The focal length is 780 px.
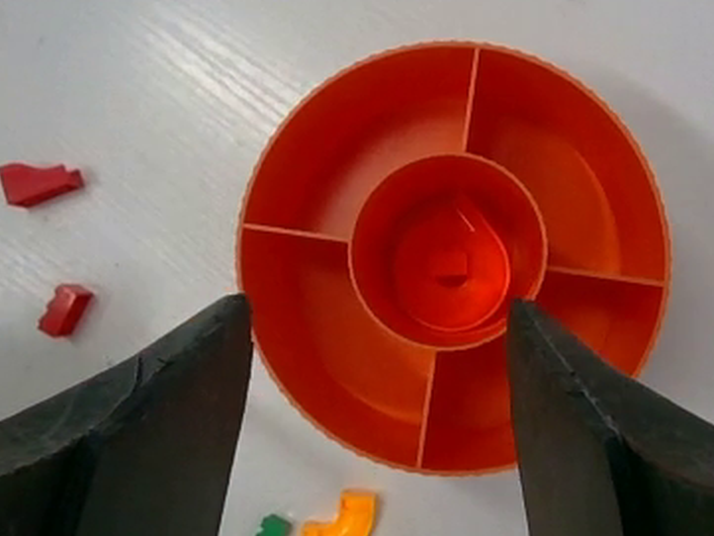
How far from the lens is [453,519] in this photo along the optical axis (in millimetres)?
354

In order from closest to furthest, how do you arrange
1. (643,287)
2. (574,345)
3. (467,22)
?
1. (574,345)
2. (643,287)
3. (467,22)

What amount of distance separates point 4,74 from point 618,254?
0.31 metres

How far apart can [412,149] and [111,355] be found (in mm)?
175

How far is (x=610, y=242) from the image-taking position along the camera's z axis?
315 millimetres

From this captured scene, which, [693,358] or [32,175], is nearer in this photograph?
[693,358]

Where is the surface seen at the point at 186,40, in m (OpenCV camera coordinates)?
(-0.083, -0.111, 0.379)

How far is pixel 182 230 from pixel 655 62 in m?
0.24

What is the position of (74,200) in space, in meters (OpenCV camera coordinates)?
(-0.137, -0.033, 0.385)

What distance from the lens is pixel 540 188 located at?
0.33 m

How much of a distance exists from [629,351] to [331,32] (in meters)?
0.20

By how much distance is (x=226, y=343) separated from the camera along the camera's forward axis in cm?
13.1

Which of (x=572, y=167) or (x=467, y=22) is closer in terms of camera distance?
(x=572, y=167)

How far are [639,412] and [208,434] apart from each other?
6.4cm

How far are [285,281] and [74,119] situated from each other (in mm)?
163

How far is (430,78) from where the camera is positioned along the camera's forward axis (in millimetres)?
287

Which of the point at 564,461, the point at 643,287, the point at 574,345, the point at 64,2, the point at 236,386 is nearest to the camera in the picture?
the point at 564,461

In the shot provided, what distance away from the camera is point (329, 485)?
0.36 m

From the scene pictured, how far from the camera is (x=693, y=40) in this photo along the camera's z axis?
34.4 centimetres

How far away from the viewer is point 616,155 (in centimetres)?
27.7

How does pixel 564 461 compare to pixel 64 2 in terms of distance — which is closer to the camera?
pixel 564 461

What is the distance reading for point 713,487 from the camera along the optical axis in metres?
0.06

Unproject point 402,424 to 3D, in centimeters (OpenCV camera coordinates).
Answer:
(1.8, 6.2, 31.3)
